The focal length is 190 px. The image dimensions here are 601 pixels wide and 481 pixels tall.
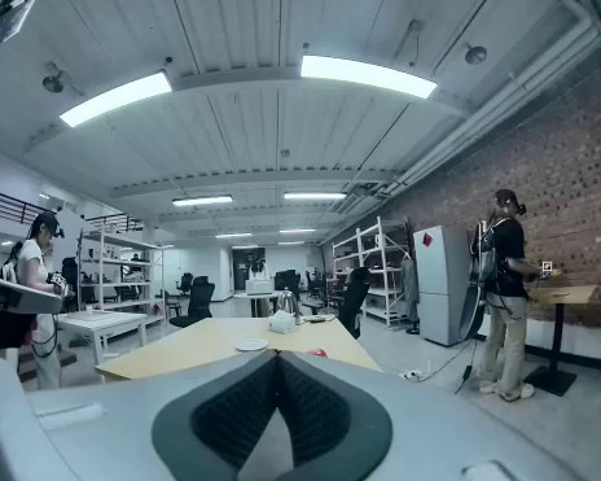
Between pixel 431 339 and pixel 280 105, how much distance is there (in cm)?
340.7

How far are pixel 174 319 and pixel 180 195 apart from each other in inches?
100.14

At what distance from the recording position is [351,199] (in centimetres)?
438.2

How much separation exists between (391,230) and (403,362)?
2.74 m

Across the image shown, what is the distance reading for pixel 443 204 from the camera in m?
2.72

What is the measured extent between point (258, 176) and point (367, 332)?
3241mm

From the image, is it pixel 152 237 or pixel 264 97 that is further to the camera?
pixel 152 237

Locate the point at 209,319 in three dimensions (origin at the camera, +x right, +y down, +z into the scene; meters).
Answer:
(-0.697, 0.606, 1.336)

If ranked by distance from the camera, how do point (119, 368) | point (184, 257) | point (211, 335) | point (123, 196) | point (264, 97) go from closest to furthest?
point (119, 368), point (211, 335), point (264, 97), point (123, 196), point (184, 257)

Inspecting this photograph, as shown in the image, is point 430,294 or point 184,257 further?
point 184,257

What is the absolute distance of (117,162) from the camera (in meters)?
2.23

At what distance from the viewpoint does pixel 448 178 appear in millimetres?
2573

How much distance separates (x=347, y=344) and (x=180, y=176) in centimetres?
362.7

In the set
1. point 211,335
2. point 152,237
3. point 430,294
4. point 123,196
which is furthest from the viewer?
point 152,237

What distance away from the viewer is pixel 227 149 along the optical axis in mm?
2607

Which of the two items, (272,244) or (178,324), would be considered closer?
(178,324)

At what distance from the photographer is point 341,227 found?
17.455 feet

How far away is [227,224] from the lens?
4.87 metres

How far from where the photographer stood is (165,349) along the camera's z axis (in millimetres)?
694

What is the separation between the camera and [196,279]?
3013 millimetres

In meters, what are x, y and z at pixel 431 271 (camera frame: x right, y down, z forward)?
(1.721, 0.379, 2.322)

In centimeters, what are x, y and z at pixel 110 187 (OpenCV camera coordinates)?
(-363.8, -111.8, 278.3)

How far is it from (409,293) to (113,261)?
4812 mm
